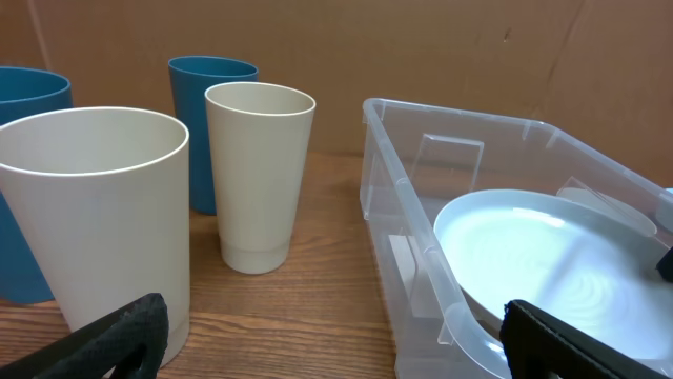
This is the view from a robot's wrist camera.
> is the dark blue cup at pixel (195, 77) on the gripper's right side
[a] Yes
[b] No
[b]
> What is the remaining forward travel for the fingers to reach the dark blue cup at pixel (195, 77)?
[a] 26 cm
[b] 56 cm
[a]
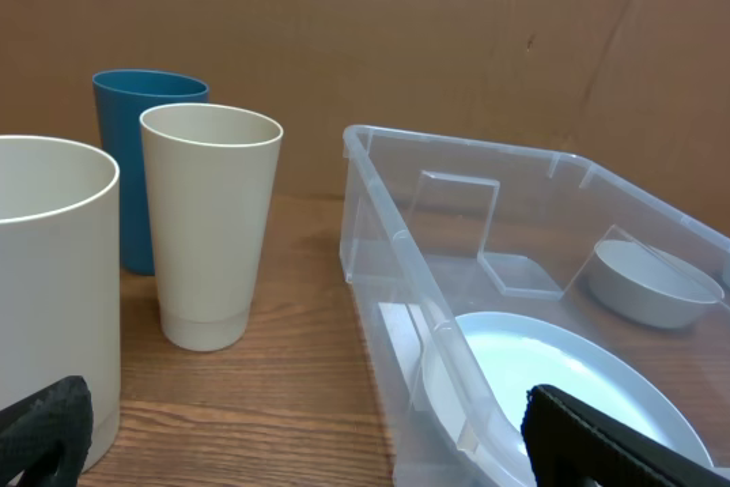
> is the white bowl at pixel (658, 291) on the gripper's right side
[a] Yes
[b] No
[a]
> What is the remaining forward travel for the fingers to reach the white bowl at pixel (658, 291)?
[a] 25 cm
[b] 13 cm
[a]
